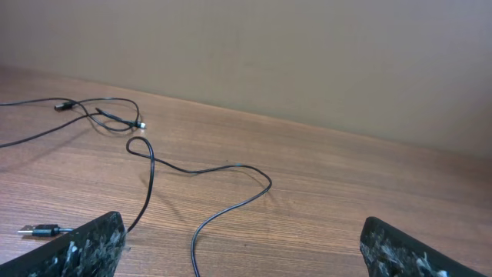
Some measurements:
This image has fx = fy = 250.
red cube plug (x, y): No red cube plug in this image
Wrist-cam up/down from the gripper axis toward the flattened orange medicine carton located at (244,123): No flattened orange medicine carton in view
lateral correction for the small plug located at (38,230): Left
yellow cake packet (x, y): No yellow cake packet in this image
